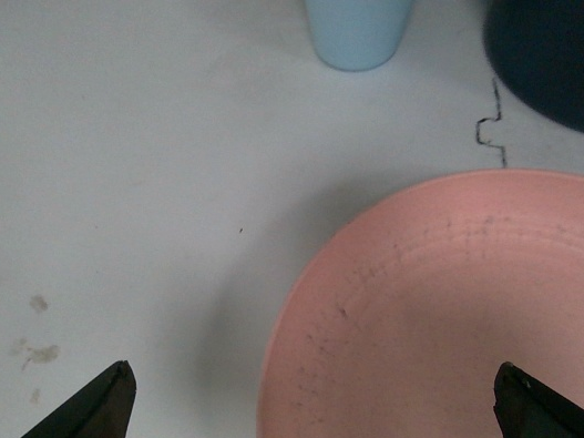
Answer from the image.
**Question:** Looking down the gripper's axis, how far ahead of the tips is the pink plate at pixel 470,272 (mm)?
**Answer:** 112 mm

**Question:** left/right distance from the fingertips to the pink plate at pixel 470,272
Give it in mm.
**Answer:** Right: 93 mm

